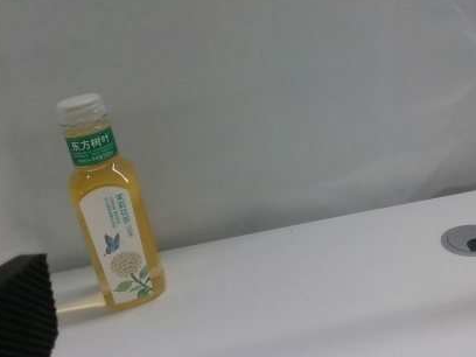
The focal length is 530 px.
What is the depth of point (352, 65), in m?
0.595
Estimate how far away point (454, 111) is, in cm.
63.0
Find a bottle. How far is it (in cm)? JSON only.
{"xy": [104, 182], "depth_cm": 48.4}
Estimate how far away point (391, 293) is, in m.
0.475
